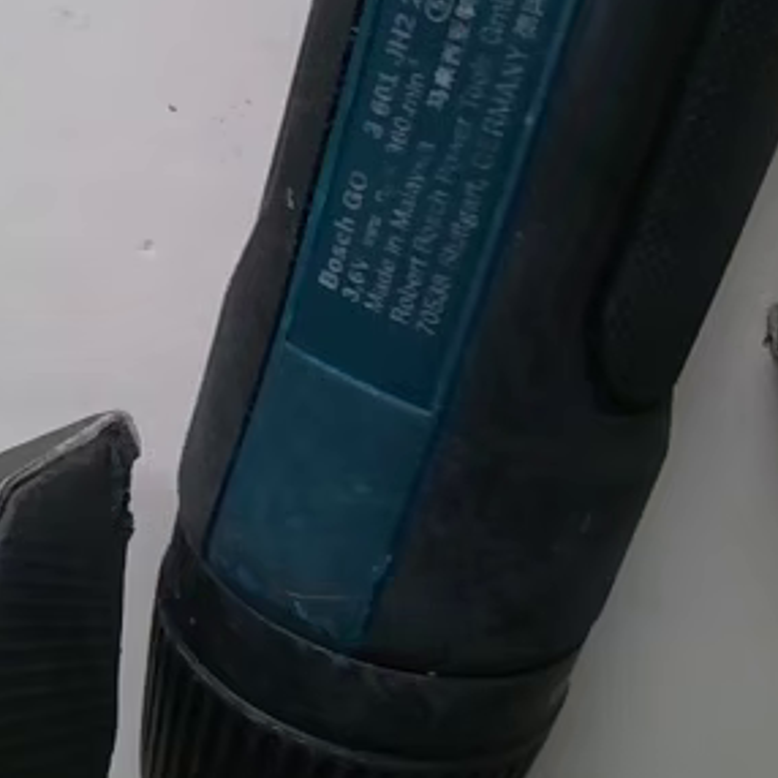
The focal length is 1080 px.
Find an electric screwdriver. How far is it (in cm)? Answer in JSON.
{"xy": [523, 148], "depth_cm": 7.0}
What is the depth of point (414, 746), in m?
0.086
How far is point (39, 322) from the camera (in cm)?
11.4
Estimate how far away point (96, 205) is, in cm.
11.0
